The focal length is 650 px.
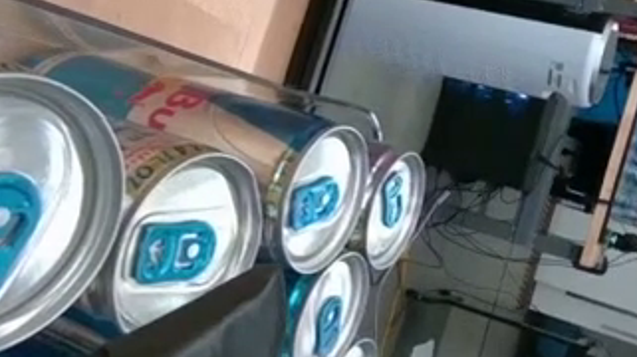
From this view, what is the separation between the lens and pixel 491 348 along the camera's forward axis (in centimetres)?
395.6

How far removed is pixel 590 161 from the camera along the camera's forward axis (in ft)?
10.311

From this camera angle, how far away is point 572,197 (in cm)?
315.9

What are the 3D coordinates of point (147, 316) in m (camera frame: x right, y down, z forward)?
(-0.040, 0.033, 0.166)

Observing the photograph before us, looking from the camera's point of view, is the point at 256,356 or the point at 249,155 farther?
the point at 249,155

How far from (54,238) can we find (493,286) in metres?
3.701

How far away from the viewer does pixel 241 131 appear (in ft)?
0.702

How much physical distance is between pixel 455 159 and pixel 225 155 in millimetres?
2896

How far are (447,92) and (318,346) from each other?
9.315 ft

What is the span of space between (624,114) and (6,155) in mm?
3151

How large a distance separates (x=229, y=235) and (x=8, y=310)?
0.062 metres

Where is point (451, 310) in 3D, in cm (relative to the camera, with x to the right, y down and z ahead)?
(72.5, 71.7, 343.3)

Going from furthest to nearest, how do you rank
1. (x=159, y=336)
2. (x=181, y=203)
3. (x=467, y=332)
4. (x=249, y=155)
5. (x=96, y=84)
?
(x=467, y=332) > (x=96, y=84) > (x=249, y=155) > (x=181, y=203) > (x=159, y=336)

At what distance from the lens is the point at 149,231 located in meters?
0.158

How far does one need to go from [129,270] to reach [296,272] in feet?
0.245

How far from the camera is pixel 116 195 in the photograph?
0.144 m

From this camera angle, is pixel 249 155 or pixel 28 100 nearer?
pixel 28 100

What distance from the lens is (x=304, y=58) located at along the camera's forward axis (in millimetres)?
427

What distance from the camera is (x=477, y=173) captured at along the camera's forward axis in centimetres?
297.2

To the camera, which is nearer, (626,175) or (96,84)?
(96,84)

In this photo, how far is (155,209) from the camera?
0.523 ft

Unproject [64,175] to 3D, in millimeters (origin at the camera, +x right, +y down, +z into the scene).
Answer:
(-48, 0, 136)

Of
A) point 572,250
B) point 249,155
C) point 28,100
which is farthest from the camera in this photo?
point 572,250
